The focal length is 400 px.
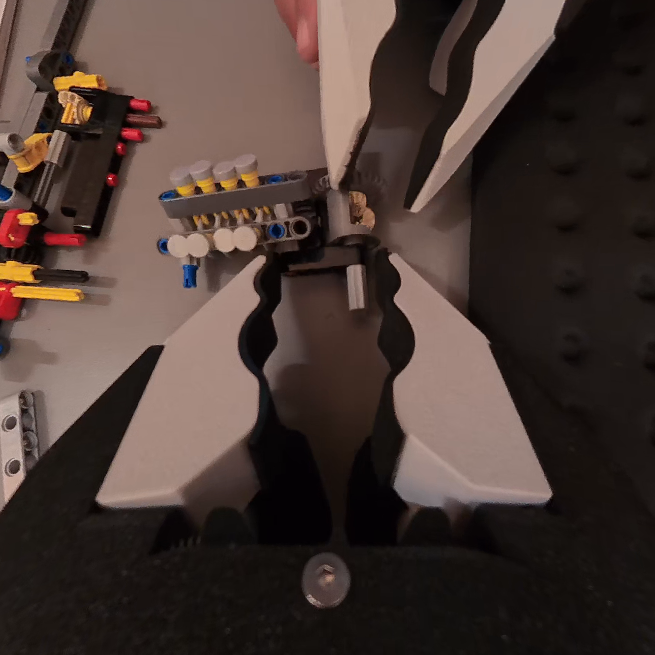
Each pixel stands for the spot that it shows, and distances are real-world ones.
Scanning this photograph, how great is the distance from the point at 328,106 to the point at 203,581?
0.12 m

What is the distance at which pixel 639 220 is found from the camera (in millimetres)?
126

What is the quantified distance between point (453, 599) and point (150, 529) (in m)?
0.04

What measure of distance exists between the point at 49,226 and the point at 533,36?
0.20 metres

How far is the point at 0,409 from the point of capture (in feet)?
0.50

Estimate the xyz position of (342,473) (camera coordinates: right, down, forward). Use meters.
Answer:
(0.005, 0.050, 0.142)

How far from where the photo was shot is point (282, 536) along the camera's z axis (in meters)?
0.14

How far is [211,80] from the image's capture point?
184 millimetres

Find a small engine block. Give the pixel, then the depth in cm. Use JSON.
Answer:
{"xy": [238, 189], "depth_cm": 12.9}

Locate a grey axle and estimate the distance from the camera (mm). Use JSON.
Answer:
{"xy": [355, 287], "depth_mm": 139}

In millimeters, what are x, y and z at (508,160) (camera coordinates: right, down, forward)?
(65, -61, 139)

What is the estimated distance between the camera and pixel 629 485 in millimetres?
66

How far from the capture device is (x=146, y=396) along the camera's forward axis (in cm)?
8.2

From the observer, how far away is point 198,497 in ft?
0.21

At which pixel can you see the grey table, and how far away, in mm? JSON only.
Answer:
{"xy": [192, 36], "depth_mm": 192}

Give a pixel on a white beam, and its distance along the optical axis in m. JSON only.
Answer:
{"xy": [18, 435], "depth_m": 0.150}

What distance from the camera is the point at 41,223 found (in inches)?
6.97

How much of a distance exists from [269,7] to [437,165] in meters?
0.14
